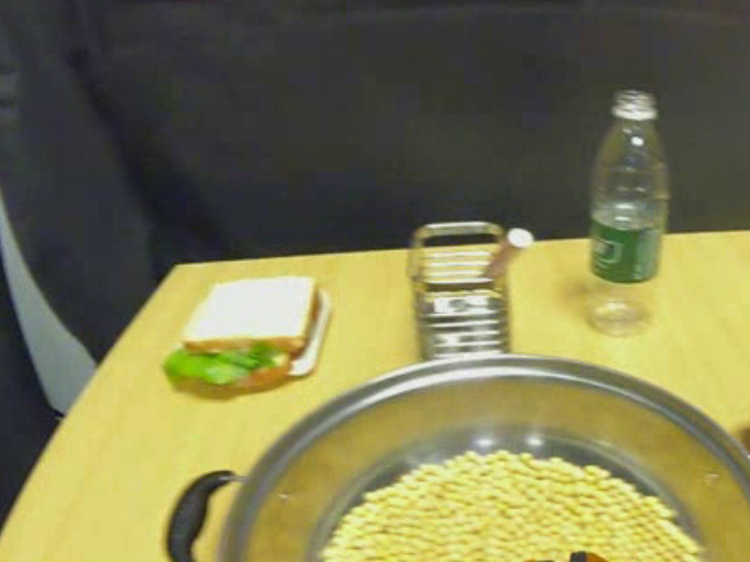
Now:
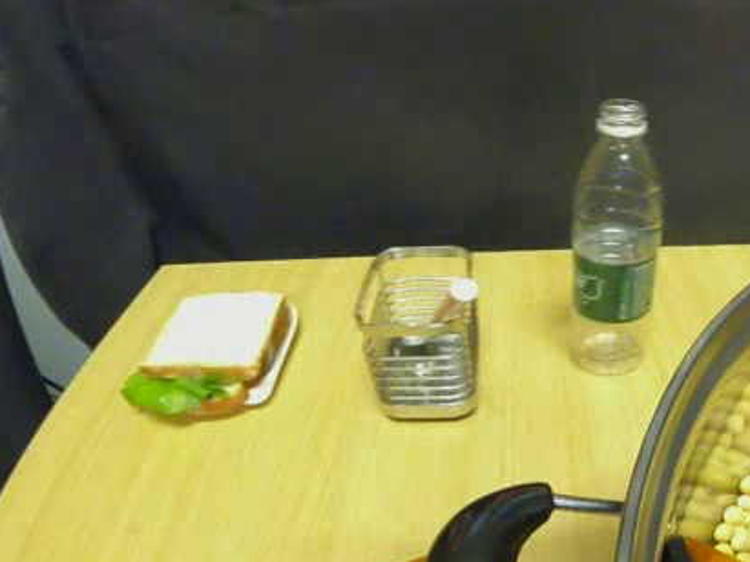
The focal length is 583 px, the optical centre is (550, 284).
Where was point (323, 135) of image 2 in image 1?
[337, 139]
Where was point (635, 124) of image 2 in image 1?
[646, 110]
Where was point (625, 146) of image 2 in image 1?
[637, 130]
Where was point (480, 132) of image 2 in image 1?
[485, 134]
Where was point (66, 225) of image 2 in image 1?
[72, 228]
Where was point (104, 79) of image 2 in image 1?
[119, 83]
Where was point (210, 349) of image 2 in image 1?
[253, 325]
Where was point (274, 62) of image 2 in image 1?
[292, 69]
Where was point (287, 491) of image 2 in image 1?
hidden
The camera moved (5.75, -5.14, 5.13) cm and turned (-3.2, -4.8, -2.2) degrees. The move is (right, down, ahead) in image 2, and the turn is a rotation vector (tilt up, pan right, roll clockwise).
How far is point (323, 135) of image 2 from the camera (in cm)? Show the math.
Match in image 1: (337, 139)
Lens distortion: too large to triangulate
Depth by eye ~ 57.2 cm
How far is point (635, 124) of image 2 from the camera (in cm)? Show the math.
Match in image 1: (646, 110)
Lens distortion: too large to triangulate
Depth by eye ~ 33.6 cm
